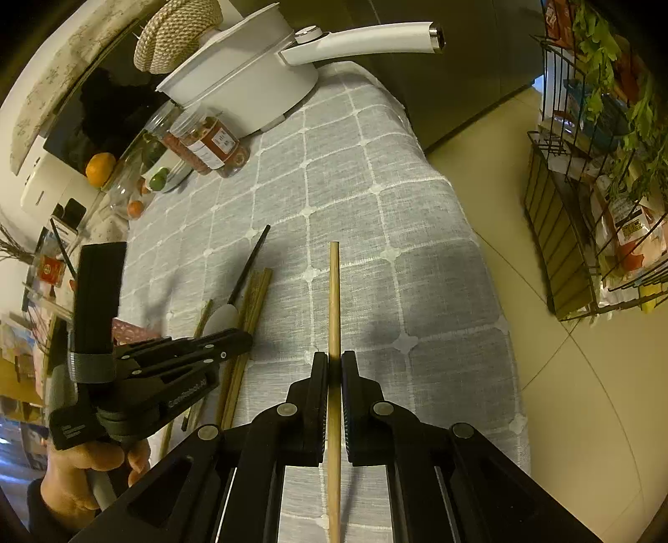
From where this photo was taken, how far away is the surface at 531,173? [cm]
32.2 cm.

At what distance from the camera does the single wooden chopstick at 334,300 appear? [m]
0.136 m.

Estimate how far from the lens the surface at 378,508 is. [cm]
13.4 cm.

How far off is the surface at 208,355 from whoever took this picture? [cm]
16.6 cm.

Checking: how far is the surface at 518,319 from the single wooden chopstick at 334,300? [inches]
17.3 in.

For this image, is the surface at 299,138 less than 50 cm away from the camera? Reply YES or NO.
YES.

